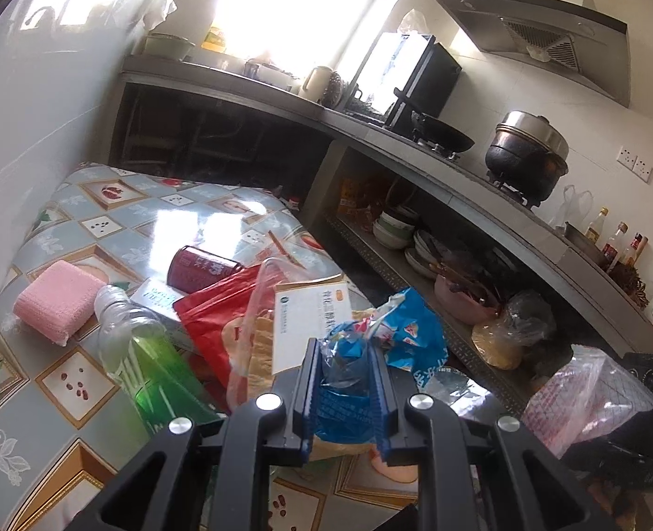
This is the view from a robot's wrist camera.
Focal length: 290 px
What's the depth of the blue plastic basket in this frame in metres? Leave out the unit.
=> no blue plastic basket in view
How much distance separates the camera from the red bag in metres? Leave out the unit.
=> 0.244
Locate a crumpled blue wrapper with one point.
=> (405,333)
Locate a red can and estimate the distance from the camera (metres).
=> (199,266), 0.294 meters
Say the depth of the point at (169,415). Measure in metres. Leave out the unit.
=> 0.147
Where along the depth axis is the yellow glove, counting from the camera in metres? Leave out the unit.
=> yellow glove not visible
